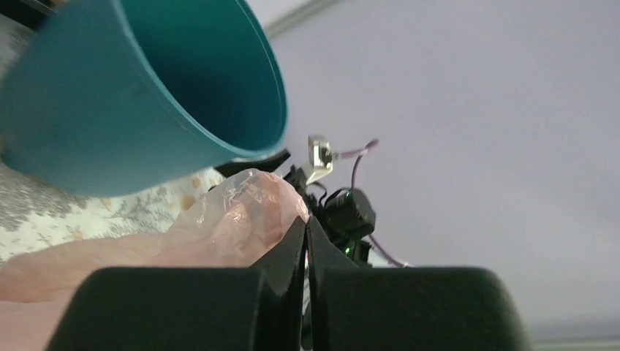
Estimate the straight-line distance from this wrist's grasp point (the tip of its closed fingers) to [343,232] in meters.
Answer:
0.332

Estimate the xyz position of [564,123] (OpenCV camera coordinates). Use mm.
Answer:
(566, -123, 697)

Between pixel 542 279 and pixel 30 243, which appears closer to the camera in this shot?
pixel 30 243

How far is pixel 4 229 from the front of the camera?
0.342 meters

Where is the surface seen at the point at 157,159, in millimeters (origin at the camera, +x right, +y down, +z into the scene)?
(-152, -20, 309)

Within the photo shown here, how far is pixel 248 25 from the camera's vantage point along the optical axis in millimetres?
420

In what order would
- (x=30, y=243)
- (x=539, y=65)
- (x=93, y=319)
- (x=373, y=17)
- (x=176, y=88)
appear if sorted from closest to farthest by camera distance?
1. (x=93, y=319)
2. (x=30, y=243)
3. (x=176, y=88)
4. (x=539, y=65)
5. (x=373, y=17)

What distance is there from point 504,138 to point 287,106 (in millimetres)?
591

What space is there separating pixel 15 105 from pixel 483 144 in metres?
0.850

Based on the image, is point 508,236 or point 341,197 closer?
point 341,197

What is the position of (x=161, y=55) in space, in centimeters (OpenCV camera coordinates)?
(-20.7, -16.9, 42.9)

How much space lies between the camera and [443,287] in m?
0.034

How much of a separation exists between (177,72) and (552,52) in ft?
2.556

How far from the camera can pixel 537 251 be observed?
74.3cm

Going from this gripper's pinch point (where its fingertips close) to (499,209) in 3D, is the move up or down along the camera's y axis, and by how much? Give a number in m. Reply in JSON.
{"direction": "down", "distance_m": 0.056}

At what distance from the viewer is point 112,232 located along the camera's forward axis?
44.3 cm

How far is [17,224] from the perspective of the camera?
13.91 inches

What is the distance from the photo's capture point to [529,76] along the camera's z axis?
2.339ft

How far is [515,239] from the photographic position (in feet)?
2.490

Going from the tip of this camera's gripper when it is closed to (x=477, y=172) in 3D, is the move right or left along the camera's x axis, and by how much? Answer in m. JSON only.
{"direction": "right", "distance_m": 0.415}

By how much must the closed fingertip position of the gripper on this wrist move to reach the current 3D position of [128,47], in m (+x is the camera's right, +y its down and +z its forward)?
(-0.130, -0.114, 0.075)

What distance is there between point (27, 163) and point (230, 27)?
0.945 ft

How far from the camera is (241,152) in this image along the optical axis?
301 millimetres

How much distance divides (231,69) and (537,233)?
30.28 inches

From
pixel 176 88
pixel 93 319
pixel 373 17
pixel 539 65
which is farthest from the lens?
pixel 373 17

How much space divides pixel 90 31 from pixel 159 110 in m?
0.077

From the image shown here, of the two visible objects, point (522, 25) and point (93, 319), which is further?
point (522, 25)
